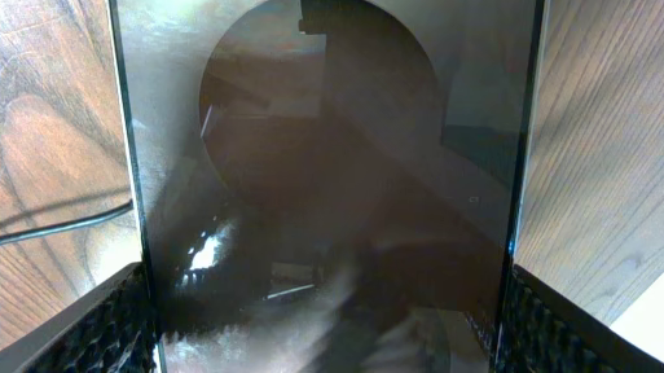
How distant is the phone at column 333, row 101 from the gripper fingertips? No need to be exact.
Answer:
0.04 meters, roughly.
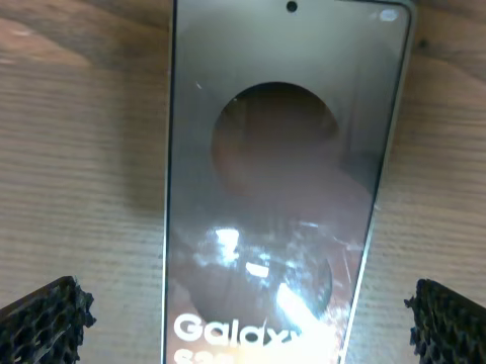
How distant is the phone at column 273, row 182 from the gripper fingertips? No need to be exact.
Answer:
0.04 meters, roughly.
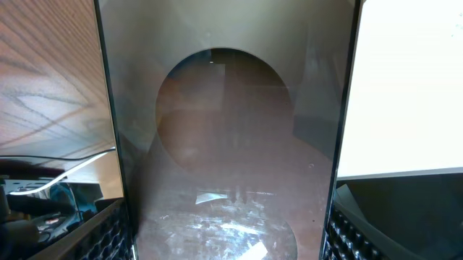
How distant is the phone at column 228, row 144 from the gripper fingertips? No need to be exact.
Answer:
0.03 meters, roughly.
